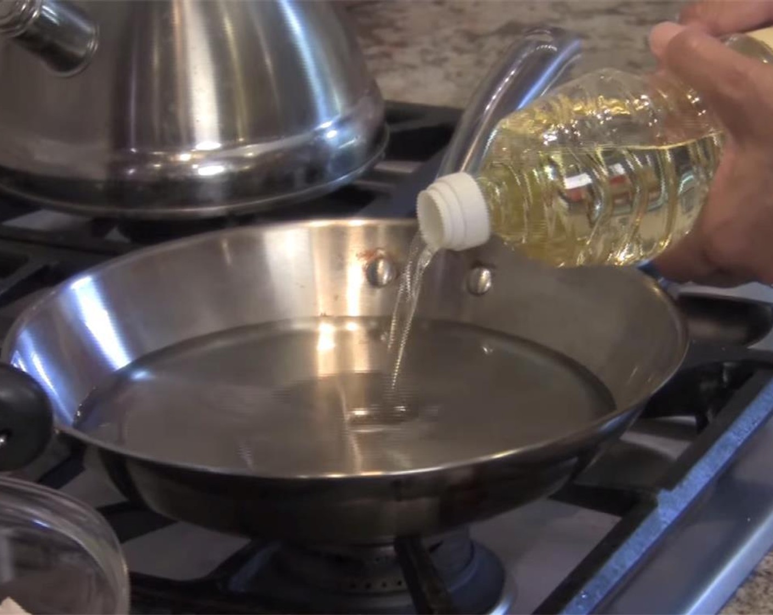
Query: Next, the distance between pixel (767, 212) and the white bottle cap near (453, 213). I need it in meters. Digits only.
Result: 0.184
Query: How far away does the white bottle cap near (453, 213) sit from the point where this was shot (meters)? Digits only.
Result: 0.800
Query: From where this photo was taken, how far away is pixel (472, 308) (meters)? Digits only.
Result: 0.932
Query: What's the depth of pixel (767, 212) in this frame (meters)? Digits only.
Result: 0.902
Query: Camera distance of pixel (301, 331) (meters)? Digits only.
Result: 0.932
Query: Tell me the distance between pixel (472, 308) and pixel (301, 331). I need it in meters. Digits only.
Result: 0.085
